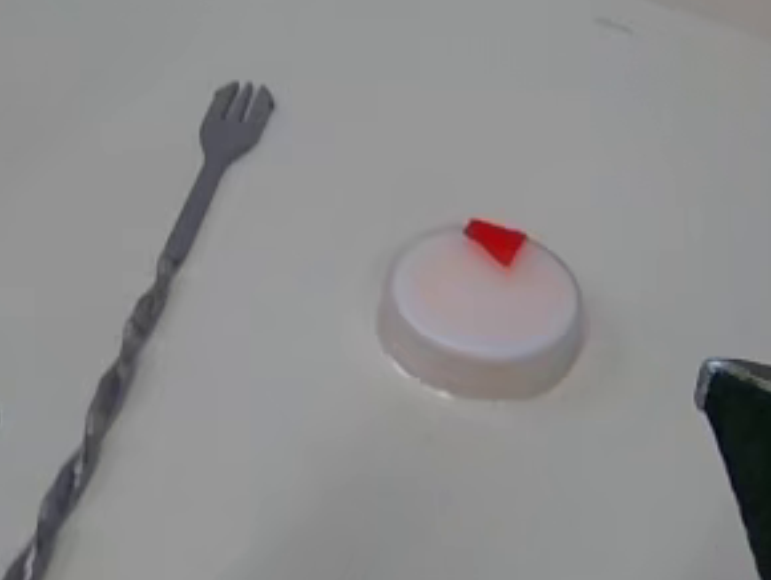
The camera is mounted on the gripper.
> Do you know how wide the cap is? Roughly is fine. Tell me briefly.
4 cm
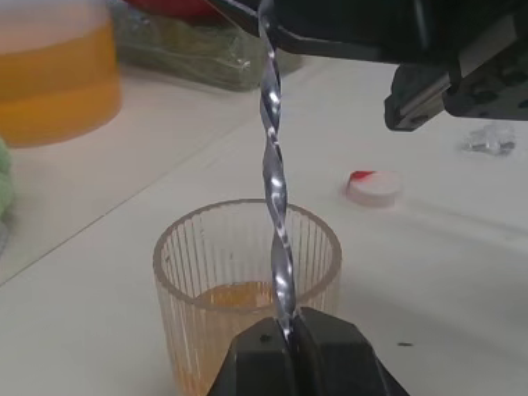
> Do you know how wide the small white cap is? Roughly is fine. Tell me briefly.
4 cm
